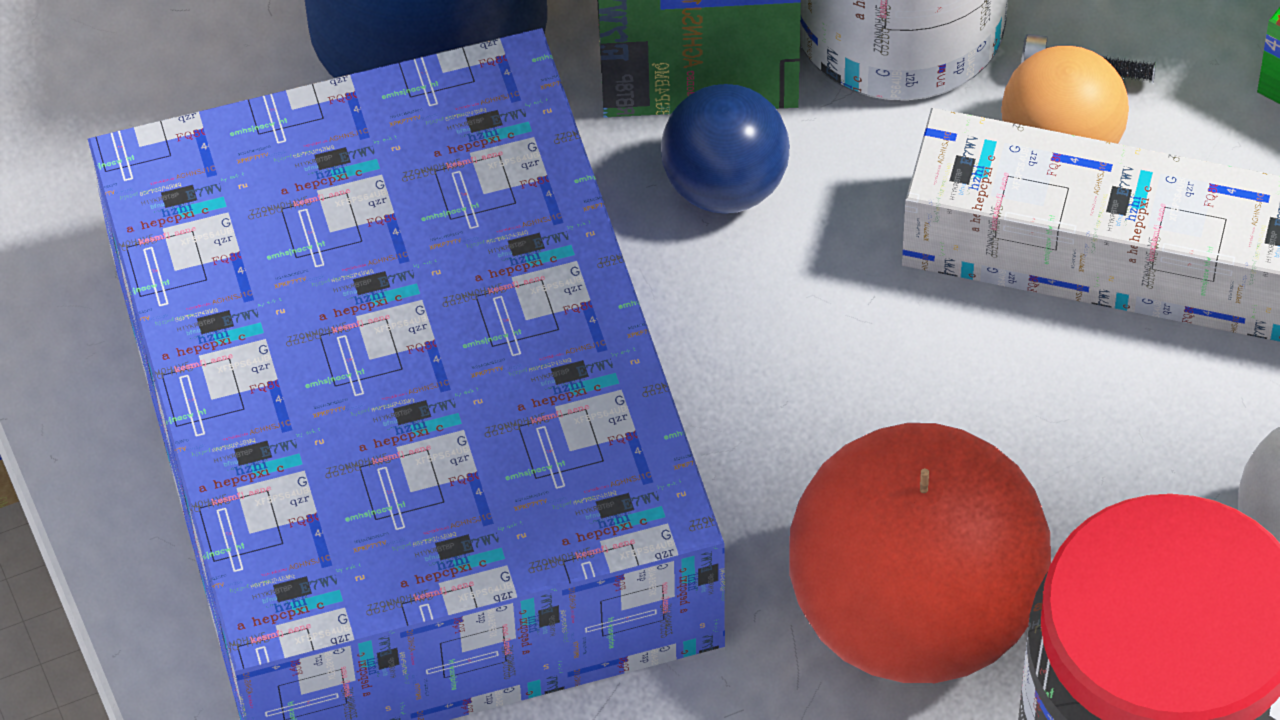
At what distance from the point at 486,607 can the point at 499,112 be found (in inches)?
7.28

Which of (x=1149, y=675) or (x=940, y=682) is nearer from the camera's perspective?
(x=1149, y=675)

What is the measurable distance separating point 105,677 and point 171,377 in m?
0.099

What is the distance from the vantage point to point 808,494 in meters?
1.367

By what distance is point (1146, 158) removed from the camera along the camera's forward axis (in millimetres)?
1454

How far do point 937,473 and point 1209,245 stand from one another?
0.147m

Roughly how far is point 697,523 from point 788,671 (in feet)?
0.240

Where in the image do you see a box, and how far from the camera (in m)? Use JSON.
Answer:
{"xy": [409, 392], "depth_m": 1.378}

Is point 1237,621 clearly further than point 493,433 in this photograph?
No

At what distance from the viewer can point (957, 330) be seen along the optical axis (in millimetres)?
1466

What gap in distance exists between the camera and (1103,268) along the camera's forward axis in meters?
1.451

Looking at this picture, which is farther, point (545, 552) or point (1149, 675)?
point (545, 552)

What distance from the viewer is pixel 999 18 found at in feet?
4.948

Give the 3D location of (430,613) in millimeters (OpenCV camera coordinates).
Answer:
(-63, 77, 1334)

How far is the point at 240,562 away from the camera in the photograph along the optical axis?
52.97 inches

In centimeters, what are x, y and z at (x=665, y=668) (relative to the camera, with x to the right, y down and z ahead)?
(0.8, 9.8, 139.8)

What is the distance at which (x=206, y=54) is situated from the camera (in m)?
1.535

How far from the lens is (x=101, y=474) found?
4.729 feet
